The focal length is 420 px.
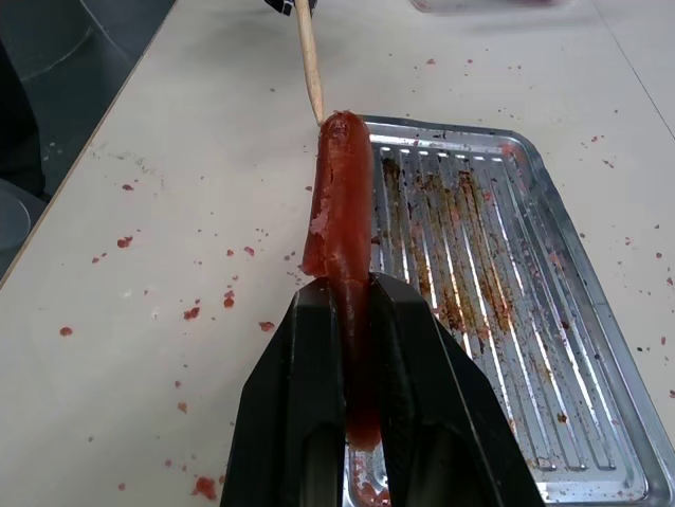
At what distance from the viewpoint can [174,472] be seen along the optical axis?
15.2 cm

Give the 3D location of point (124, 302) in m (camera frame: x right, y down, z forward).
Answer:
(-0.096, 0.022, 0.185)

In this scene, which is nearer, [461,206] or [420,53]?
[461,206]

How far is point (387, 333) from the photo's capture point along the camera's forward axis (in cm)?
7.4

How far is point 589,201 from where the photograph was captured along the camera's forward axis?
0.26m

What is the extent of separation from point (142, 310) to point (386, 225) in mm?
127

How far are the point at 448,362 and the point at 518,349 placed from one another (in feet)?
0.48

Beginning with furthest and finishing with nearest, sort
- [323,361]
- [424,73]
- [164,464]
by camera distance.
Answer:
[424,73], [164,464], [323,361]

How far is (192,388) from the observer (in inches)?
6.65

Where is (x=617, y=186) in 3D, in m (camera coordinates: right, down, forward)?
(0.184, -0.044, 0.275)

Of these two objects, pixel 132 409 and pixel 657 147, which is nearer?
pixel 132 409

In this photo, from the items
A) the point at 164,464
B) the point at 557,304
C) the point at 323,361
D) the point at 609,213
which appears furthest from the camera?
the point at 609,213

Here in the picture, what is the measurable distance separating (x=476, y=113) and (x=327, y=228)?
0.802ft

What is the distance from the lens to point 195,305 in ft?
0.62

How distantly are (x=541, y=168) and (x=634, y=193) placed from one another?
0.07m

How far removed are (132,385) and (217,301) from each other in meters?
0.05

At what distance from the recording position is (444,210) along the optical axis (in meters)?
0.24

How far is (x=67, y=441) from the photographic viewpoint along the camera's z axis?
152 millimetres

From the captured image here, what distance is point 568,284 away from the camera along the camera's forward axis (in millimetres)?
217

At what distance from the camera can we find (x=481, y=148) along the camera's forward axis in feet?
0.89

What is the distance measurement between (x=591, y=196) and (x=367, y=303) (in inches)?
9.45

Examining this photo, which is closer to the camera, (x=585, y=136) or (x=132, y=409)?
(x=132, y=409)

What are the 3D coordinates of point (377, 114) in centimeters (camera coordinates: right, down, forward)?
(2.7, -9.4, 28.3)
